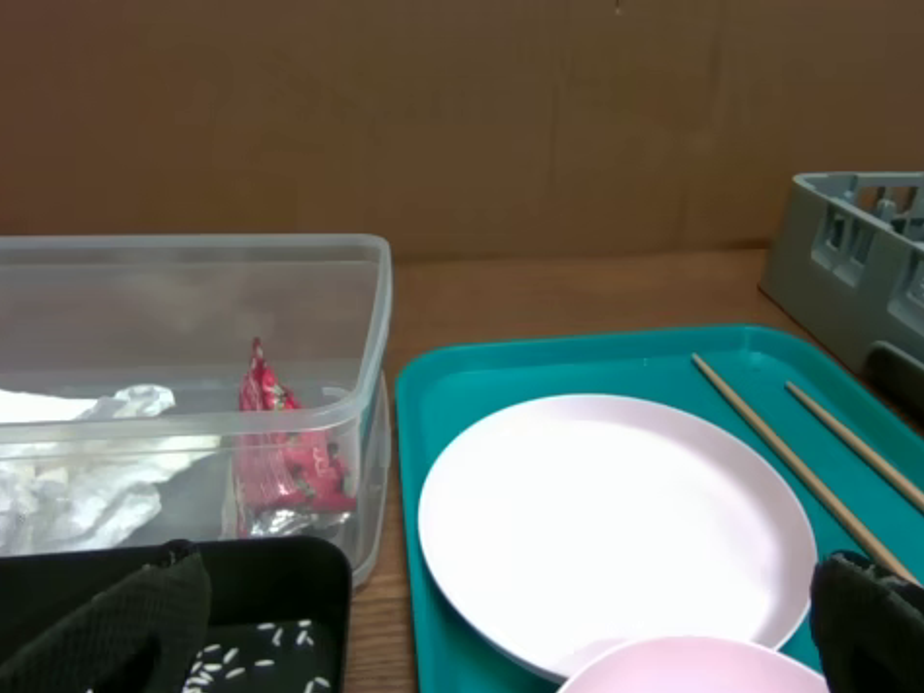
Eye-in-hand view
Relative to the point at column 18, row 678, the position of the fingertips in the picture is higher.
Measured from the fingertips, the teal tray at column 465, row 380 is 0.336m away.
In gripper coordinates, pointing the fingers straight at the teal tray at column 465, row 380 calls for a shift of 0.032m to the left and 0.134m down.
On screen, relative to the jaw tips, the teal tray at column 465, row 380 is higher.
